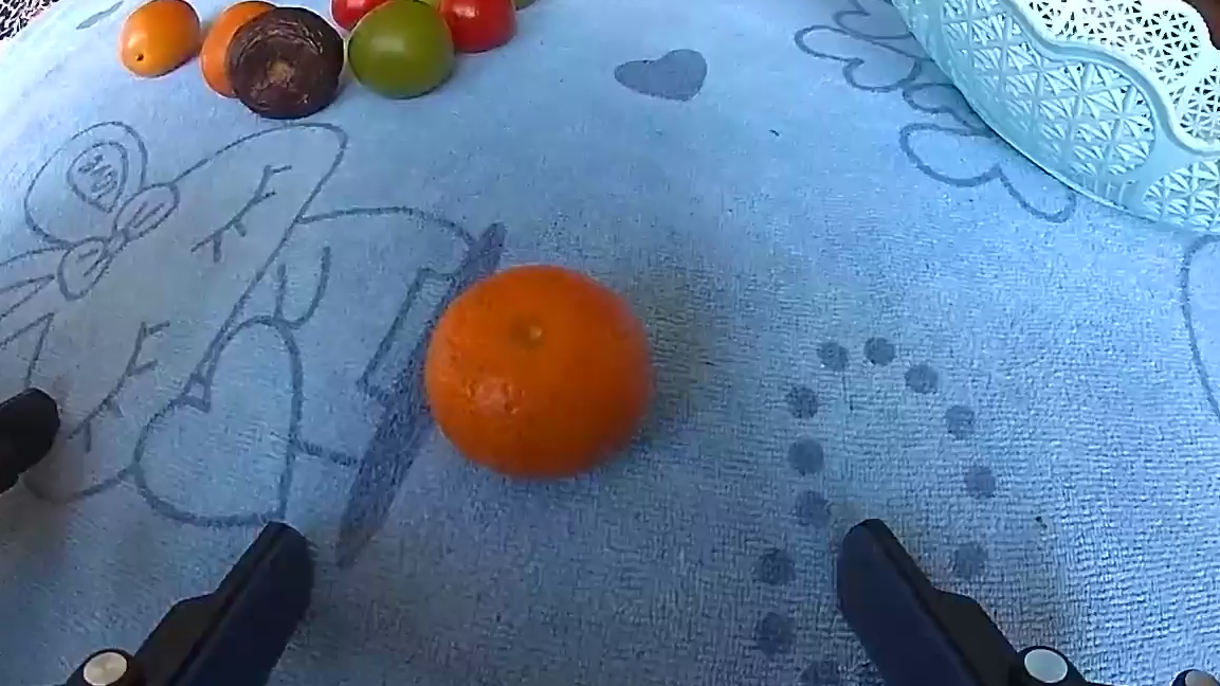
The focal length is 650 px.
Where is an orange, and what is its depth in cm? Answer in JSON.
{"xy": [535, 378], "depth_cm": 10.2}
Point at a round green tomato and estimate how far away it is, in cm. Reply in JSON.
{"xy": [401, 43], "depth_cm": 18.8}
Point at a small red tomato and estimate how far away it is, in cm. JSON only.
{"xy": [477, 11], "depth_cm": 21.1}
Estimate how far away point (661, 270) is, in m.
0.152
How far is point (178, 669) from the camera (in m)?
0.064
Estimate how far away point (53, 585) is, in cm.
10.6
